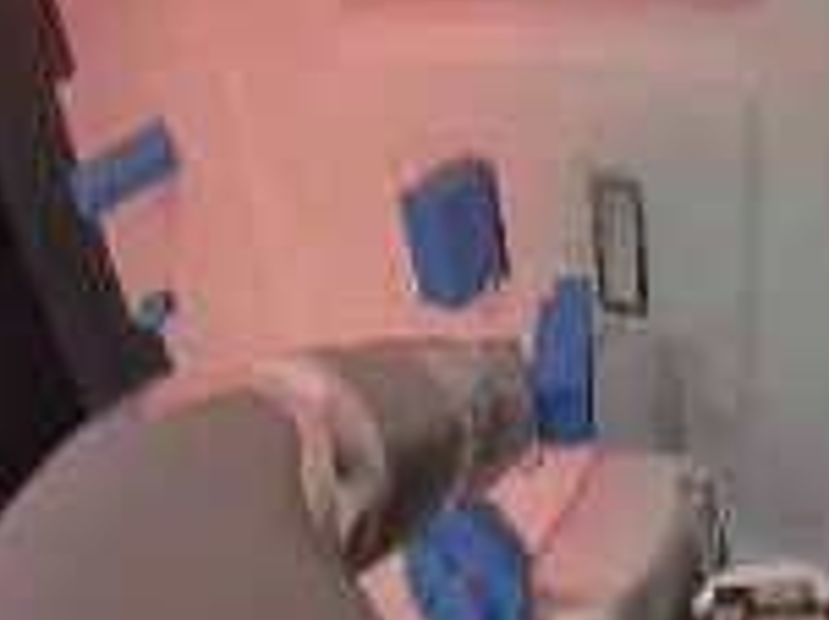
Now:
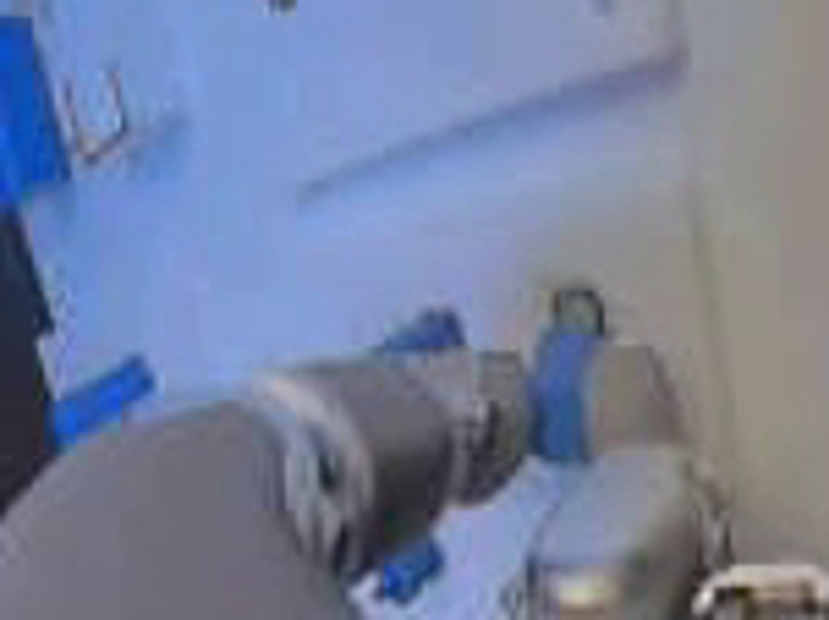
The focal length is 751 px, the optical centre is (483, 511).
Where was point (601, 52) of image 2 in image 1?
out of view
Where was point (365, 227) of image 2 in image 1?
[405, 50]
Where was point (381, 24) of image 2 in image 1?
out of view
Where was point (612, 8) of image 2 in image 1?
out of view
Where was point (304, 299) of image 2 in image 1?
[336, 105]
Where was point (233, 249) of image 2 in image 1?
[265, 37]
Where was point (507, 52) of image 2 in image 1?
out of view
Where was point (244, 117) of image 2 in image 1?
out of view
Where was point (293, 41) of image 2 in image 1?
out of view
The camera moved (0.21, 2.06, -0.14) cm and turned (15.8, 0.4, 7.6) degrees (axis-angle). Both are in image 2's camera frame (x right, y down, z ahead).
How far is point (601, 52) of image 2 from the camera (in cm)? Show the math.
Match in image 1: out of view, so can't triangulate
Depth ≈ 12.2 cm
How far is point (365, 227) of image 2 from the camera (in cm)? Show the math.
Match in image 1: (405, 50)
Lens distortion: too large to triangulate
Depth ≈ 17.9 cm
